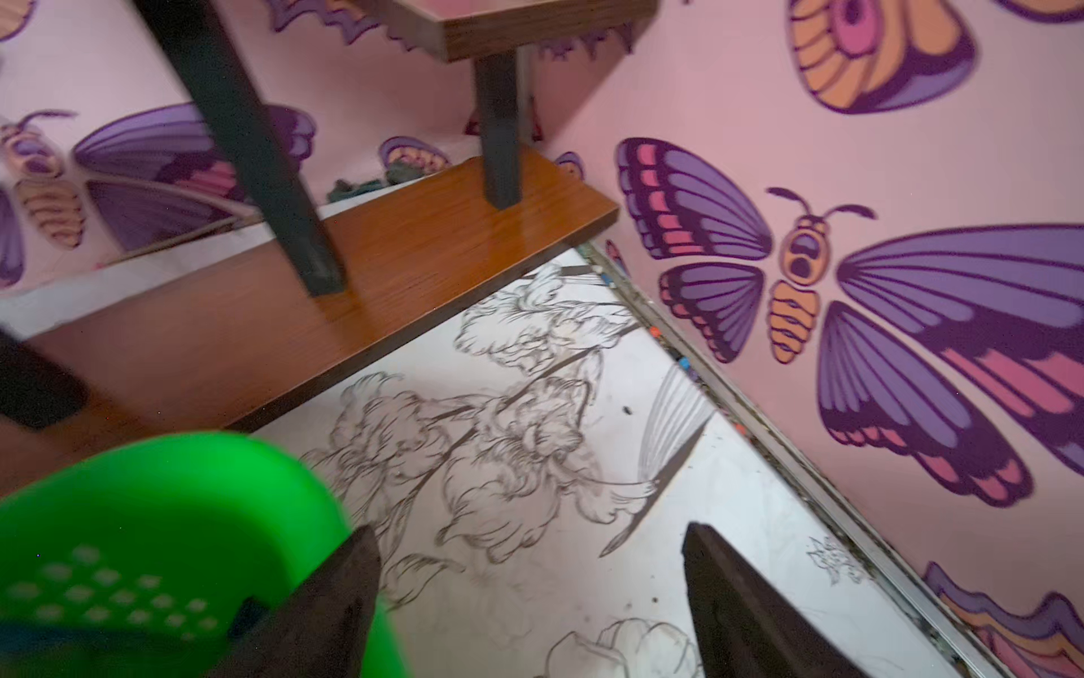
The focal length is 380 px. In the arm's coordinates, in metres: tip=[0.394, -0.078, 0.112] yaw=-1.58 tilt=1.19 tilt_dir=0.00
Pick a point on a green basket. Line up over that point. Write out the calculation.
Green basket: pixel (178, 526)
Spot straight below the gripper: (535, 616)
Gap right in the picture ≈ -0.115 m
Gap up in the picture ≈ 0.011 m
Picture right, in the arm's axes = (cos(yaw), sin(yaw)) = (cos(-1.58), sin(-1.58)) = (-0.009, -1.000)
Picture up, in the arm's axes = (-sin(yaw), cos(yaw)) = (1.000, -0.009)
Move = gap right × picture right + gap up × picture up = -0.115 × (-0.009, -1.000) + 0.011 × (1.000, -0.009) = (0.012, 0.115) m
Goal = tip + move = (0.394, -0.078) + (0.012, 0.115) = (0.406, 0.037) m
Length of the move = √(0.012² + 0.115²) = 0.116 m
Lined up to begin with (within 0.02 m)? 0.116 ≥ 0.02, so no
